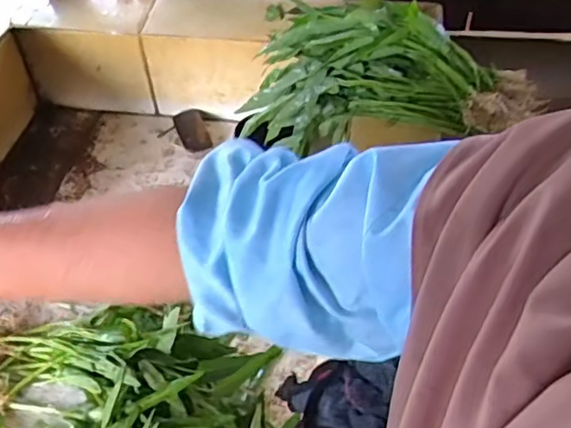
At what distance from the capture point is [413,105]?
0.655m

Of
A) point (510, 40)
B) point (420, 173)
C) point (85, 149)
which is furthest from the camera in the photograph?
point (510, 40)

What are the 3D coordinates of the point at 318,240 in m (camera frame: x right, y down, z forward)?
(0.017, 0.014, 0.333)

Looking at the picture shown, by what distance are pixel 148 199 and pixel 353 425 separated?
212 mm

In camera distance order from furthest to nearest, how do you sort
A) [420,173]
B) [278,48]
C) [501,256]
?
1. [278,48]
2. [420,173]
3. [501,256]

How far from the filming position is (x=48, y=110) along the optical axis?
0.928 metres

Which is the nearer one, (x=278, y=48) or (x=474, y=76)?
(x=474, y=76)

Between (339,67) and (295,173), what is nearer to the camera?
(295,173)

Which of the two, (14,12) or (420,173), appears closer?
(420,173)

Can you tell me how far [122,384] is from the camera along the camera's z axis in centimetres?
57.5

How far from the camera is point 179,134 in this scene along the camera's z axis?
0.876 m

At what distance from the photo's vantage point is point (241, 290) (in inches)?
13.92

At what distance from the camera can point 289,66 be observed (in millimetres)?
723

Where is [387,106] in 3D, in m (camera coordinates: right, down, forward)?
(0.107, -0.114, 0.664)

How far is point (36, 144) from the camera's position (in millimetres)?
862

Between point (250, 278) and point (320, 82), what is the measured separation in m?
0.363

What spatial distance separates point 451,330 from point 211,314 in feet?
0.509

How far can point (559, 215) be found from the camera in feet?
0.817

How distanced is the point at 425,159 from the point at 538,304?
0.103 meters

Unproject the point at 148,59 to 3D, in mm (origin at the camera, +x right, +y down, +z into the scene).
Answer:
(-192, -215, 848)

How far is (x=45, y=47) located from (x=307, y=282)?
2.242 feet

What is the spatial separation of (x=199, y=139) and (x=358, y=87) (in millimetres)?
277

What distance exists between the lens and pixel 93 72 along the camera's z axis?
882mm
